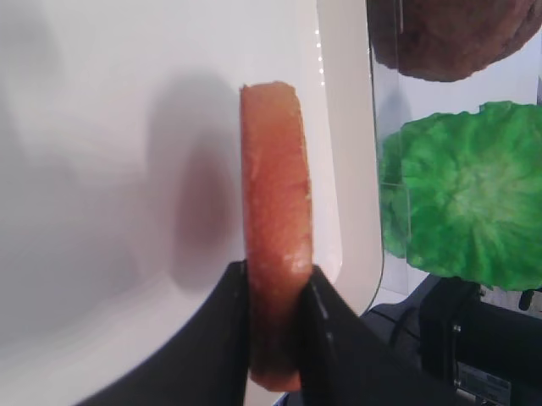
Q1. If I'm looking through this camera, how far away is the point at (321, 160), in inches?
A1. From where the picture was taken, the point at (321, 160) is about 9.2 inches away.

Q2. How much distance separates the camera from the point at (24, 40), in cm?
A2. From where the picture was taken, the point at (24, 40) is about 12.2 centimeters away.

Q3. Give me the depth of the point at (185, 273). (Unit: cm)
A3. The distance from the camera to the point at (185, 273) is 17.5 centimeters.

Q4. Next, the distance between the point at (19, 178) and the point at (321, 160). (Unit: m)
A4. The segment joining the point at (19, 178) and the point at (321, 160) has a length of 0.150 meters.

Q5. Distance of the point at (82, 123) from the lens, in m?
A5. The z-distance from the camera to the point at (82, 123) is 0.137 meters.

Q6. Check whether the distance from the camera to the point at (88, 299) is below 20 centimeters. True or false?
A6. true

